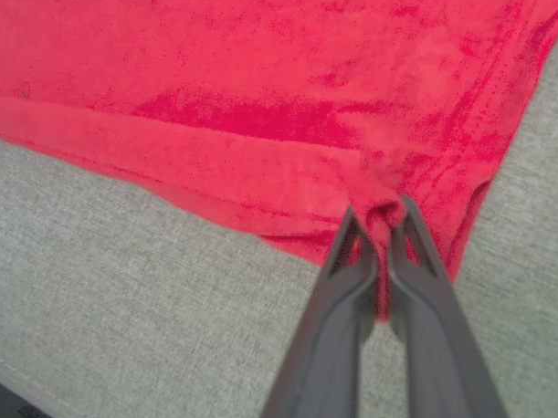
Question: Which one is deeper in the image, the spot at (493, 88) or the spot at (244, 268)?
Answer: The spot at (244, 268).

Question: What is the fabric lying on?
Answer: A grey, speckled surface.

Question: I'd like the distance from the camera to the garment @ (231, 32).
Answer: 0.163 metres.

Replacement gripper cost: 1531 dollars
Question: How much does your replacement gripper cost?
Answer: 1531 dollars.

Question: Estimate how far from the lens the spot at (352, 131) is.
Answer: 0.143 metres.

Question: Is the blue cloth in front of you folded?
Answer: The cloth is red, not blue.

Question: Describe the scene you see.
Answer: A soft red cloth is spread over a grey, speckled surface, with a folded-over edge. My dark gripper fingers reach in from the bottom and are at a bunched-up part of the fabric.

